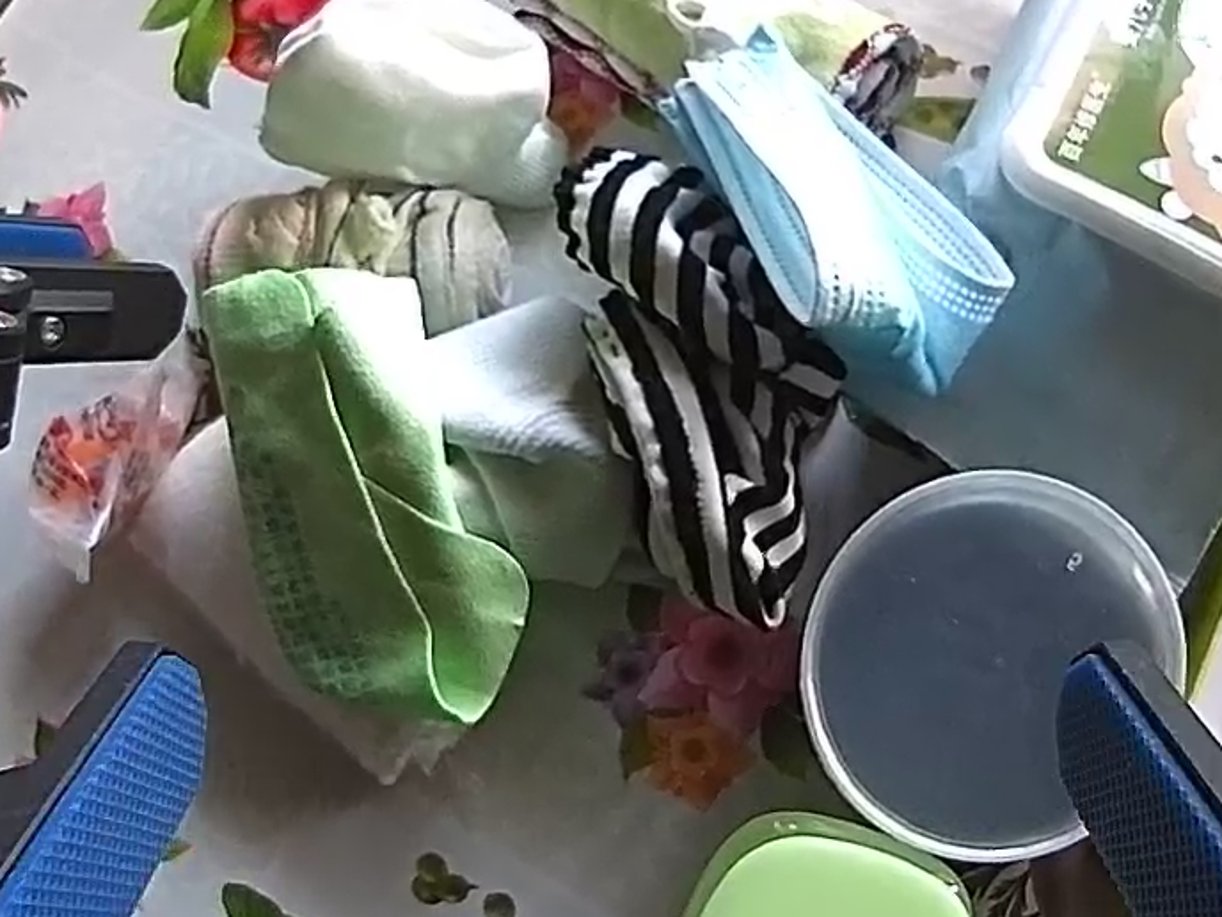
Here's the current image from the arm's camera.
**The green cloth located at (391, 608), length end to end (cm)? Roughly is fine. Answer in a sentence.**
The longest side of the green cloth located at (391, 608) is approximately 10 cm.

